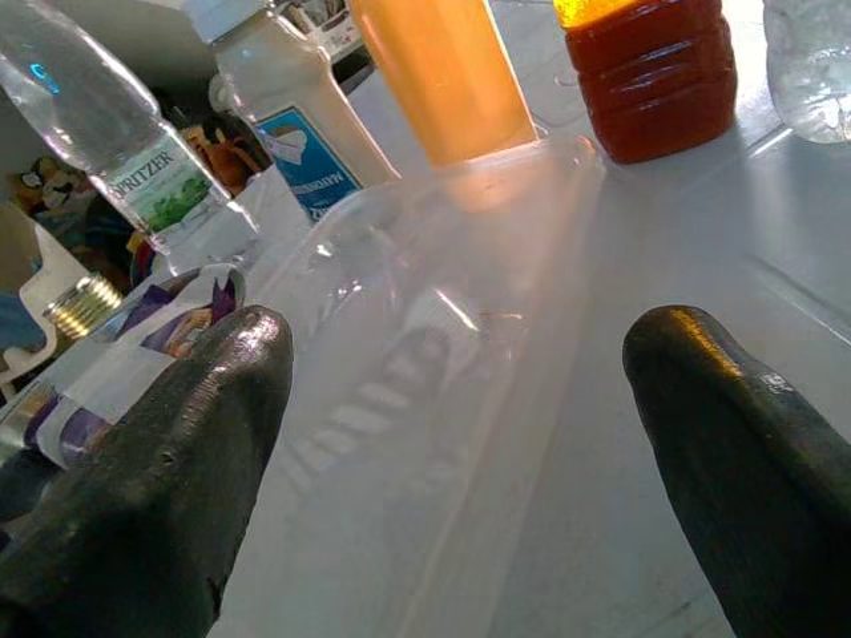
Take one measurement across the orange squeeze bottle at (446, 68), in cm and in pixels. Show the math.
Physical span ~ 5.2 cm
Edge pixels: (391, 90), (505, 46)
Apparent span = sqrt((505 - 391)**2 + (90 - 46)**2) = 122 px
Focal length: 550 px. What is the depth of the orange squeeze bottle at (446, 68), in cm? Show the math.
Distance from the camera = focal length * physical span / apparent span = 550 * 5.2 / 122 = 23.4 cm
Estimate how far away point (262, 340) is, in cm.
8.7
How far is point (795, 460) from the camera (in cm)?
6.1
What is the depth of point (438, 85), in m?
0.229
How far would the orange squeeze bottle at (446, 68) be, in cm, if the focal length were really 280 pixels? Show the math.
Distance from the camera = focal length * physical span / apparent span = 280 * 5.2 / 122 = 11.9 cm
